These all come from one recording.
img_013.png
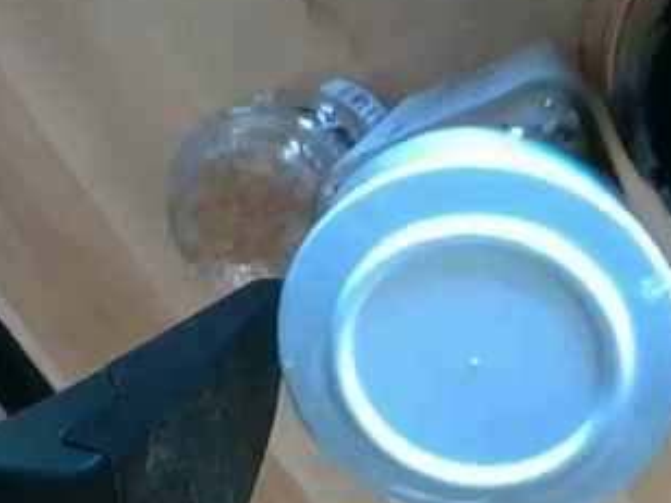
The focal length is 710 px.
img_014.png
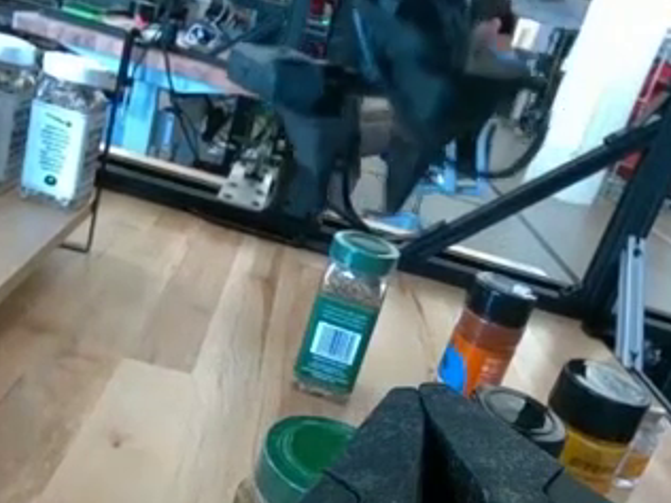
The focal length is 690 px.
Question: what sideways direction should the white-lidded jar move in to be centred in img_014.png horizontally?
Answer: right

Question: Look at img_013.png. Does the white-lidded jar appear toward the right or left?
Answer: right

